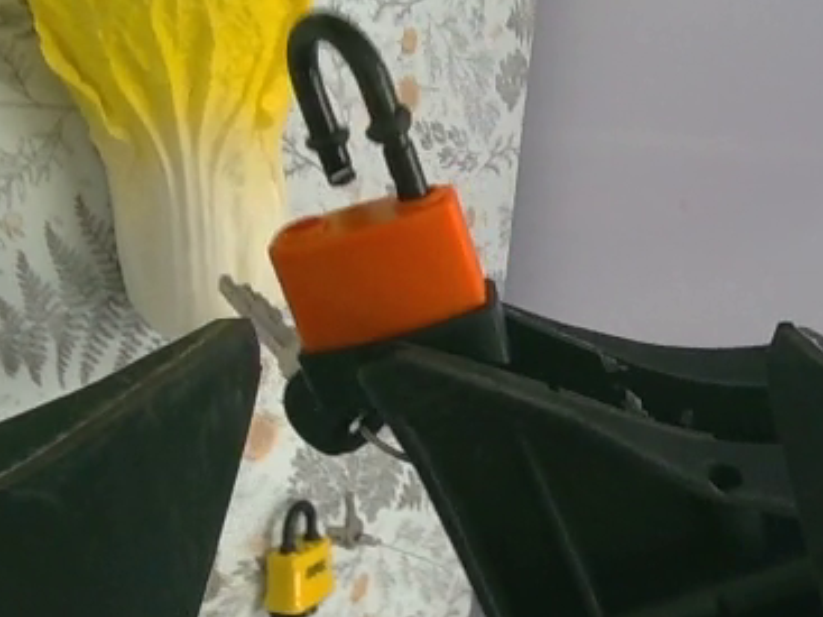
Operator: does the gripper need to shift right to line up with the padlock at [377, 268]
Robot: No.
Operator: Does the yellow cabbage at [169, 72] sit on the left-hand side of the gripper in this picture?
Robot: Yes.
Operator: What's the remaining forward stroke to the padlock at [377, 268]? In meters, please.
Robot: 0.030
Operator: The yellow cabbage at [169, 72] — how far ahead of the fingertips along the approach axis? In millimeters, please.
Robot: 184
